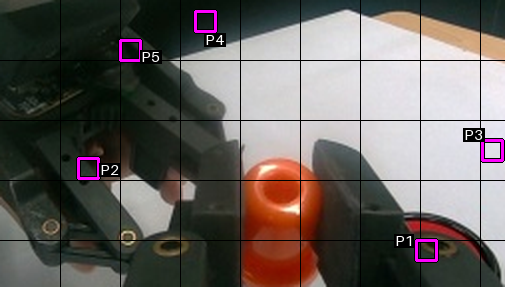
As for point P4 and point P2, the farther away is point P4.
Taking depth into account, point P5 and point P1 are 13.1 centimeters apart.
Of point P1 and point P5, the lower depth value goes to point P1.
